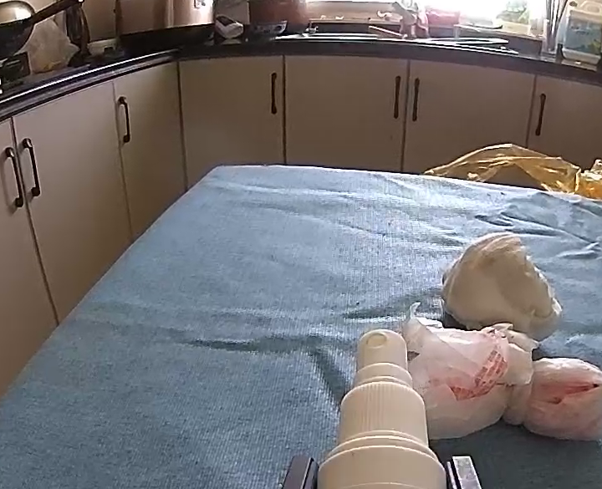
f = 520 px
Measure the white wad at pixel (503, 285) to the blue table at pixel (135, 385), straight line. 18.1 centimeters
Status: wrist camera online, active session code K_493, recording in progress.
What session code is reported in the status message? The reported session code is K_493.
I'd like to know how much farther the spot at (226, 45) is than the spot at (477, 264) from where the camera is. 131.3 centimeters
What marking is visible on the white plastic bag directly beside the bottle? The bag bears red printed markings.
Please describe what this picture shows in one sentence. The picture shows a kitchen with a cloth-covered table, on which a gripper is at a white bottle beside several bundled plastic bags, with cabinets and a dark countertop in the background.
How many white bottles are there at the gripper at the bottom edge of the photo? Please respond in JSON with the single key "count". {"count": 1}
